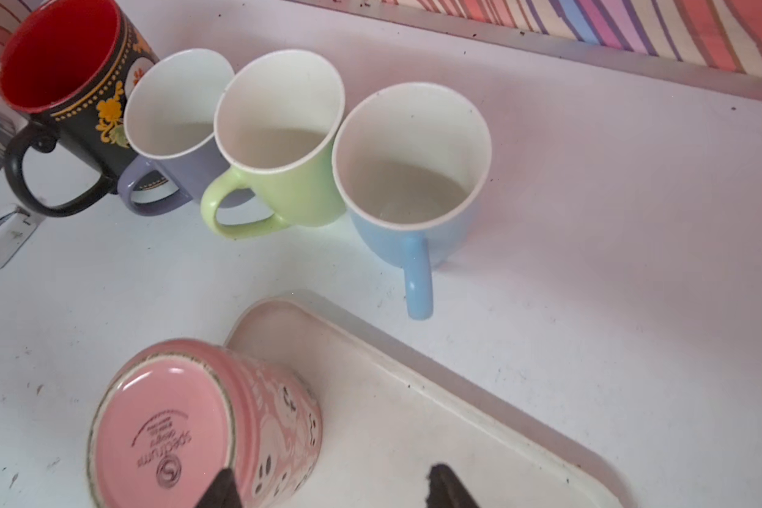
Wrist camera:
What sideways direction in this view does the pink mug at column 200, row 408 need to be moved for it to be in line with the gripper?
right
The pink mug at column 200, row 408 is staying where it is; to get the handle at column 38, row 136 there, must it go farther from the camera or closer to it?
closer
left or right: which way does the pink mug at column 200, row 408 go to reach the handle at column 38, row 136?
left
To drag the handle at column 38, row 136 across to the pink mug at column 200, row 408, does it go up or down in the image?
down
